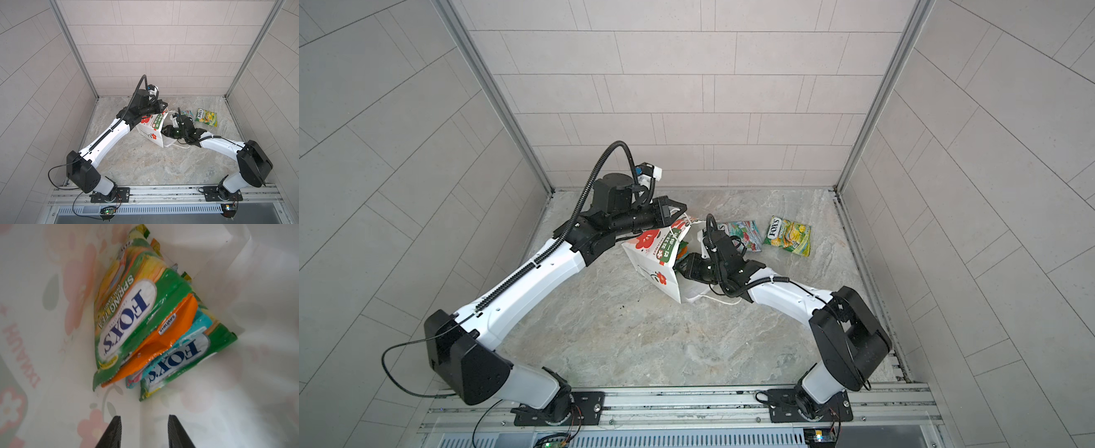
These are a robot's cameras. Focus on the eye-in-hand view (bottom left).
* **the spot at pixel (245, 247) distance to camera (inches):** 7.3
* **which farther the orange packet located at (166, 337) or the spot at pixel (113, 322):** spot at pixel (113, 322)
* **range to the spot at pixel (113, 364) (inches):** 5.8
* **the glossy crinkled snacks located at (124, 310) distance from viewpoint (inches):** 5.6
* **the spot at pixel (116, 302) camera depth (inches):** 6.2
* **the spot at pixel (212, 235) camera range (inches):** 8.6
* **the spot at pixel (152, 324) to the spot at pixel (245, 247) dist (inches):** 6.4
